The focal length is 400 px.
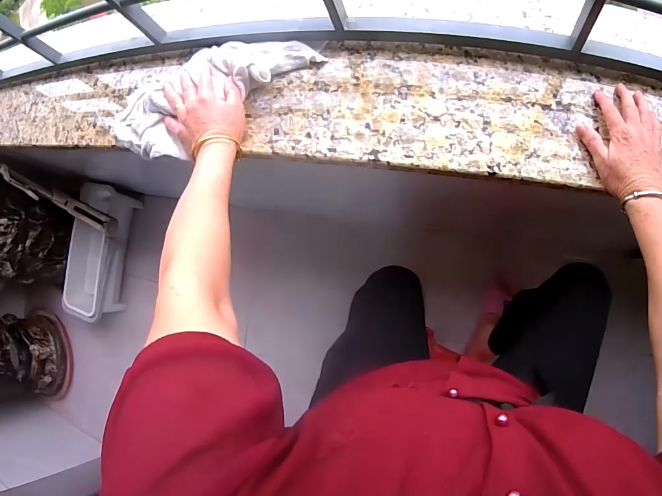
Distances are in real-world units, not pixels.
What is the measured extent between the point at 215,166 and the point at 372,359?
0.37 meters

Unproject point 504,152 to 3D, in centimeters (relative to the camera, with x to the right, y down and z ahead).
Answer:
(20.2, -10.9, 42.6)

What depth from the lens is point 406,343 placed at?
2.111ft

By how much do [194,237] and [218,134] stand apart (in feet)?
0.59

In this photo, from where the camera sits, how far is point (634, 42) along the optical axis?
0.38m

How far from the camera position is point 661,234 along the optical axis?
308 millimetres

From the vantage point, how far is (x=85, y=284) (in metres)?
1.21

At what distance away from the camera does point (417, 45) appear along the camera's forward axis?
0.46 m

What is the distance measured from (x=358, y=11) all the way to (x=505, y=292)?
2.577 ft

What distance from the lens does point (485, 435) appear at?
23.3 centimetres

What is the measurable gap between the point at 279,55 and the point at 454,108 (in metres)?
0.24

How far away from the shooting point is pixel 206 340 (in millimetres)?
264

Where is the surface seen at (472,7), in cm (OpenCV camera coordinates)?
(19.3, -32.4, 44.9)

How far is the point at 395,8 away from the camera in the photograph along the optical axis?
0.47m

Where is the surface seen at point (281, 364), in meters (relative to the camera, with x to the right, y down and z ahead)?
(-0.147, 0.344, 1.144)

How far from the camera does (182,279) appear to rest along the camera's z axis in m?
0.32
